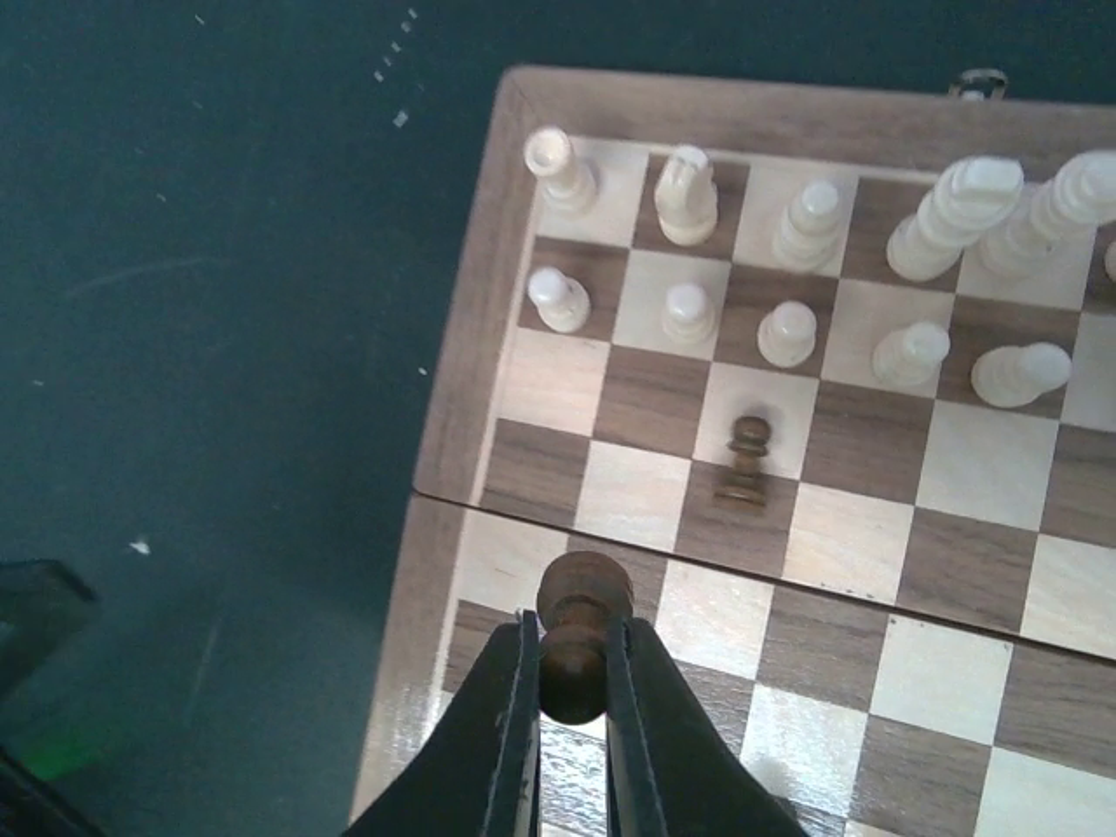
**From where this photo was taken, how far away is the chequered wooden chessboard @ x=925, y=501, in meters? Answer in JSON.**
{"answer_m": 0.185}

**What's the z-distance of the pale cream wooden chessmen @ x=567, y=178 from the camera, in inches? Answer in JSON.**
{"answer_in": 7.6}

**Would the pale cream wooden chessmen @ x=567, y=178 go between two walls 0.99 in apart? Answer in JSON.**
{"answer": true}

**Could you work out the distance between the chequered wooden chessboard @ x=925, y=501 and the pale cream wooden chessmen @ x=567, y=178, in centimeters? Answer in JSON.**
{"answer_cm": 13.3}

